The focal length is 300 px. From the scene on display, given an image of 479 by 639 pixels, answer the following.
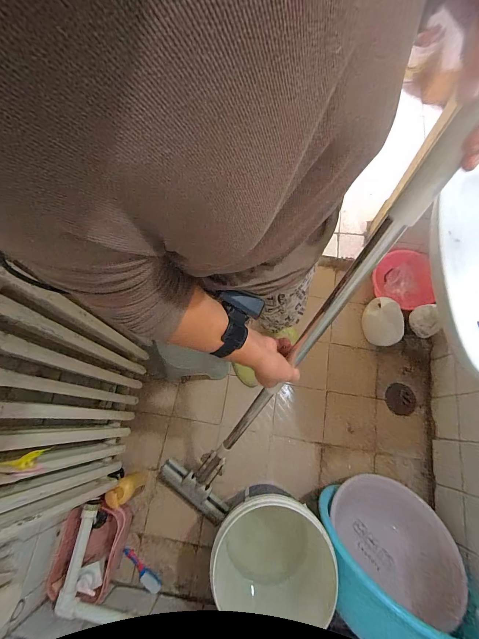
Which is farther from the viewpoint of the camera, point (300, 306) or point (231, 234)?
point (300, 306)

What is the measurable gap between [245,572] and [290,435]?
0.459 meters

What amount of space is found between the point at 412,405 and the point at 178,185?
1.266 meters

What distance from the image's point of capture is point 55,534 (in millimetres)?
874

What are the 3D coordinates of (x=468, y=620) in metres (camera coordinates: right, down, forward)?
(0.607, 0.796, 0.782)

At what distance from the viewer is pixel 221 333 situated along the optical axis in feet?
1.316

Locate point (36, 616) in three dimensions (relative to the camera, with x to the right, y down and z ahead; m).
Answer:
(-0.531, 0.775, 0.771)

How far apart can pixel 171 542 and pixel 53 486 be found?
63.4 cm

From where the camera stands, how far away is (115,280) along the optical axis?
0.259m

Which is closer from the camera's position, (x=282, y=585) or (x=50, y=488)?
(x=50, y=488)

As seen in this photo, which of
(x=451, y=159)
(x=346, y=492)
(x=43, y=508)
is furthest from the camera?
(x=346, y=492)

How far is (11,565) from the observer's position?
26.92 inches

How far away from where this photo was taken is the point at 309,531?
38.75 inches

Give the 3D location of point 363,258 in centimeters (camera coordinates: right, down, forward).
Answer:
(14.9, -7.4, 35.5)

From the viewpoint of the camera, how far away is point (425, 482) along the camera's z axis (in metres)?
1.073

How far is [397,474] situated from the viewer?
1095 millimetres

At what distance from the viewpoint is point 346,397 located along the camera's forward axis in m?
1.215

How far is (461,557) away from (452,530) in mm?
73

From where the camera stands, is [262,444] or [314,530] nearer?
[314,530]

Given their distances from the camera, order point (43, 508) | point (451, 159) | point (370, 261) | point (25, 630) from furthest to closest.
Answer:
point (25, 630) > point (43, 508) > point (370, 261) > point (451, 159)

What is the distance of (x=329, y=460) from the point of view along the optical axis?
1.130 metres

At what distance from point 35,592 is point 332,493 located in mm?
888

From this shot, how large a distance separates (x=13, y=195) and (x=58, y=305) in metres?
0.425
